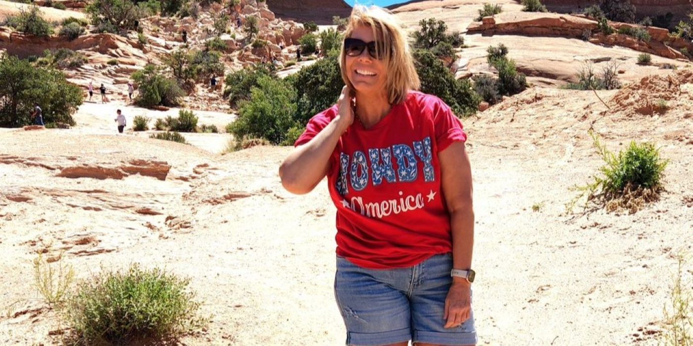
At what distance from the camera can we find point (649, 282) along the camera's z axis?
4.43m

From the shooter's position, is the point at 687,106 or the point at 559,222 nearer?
the point at 559,222

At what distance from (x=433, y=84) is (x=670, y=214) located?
42.1 feet

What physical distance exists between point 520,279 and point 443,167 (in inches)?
145

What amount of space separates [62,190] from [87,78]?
2641cm

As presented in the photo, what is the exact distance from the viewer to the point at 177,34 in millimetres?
45625

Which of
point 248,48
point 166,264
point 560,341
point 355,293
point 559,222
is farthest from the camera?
point 248,48

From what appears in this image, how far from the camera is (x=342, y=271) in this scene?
2.11 meters

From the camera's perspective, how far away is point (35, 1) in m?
50.7

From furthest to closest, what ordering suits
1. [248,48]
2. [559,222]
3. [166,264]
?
[248,48] > [559,222] > [166,264]

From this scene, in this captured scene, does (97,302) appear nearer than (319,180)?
No

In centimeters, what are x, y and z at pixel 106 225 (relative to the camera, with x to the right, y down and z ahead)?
(-334, 73, 839)

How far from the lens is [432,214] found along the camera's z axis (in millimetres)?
2061

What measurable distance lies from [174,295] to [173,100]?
1122 inches

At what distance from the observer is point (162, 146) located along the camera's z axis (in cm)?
1252

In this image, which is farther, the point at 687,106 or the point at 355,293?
the point at 687,106

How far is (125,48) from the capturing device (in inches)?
1497

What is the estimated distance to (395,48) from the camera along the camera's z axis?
2088mm

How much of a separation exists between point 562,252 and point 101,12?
44.0 m

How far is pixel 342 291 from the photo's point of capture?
2.08 m

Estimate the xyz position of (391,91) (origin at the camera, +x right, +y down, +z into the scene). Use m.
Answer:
(0.16, -0.29, 2.11)

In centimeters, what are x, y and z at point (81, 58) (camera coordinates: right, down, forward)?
(-1522, -658, 3466)

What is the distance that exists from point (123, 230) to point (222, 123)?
18782mm
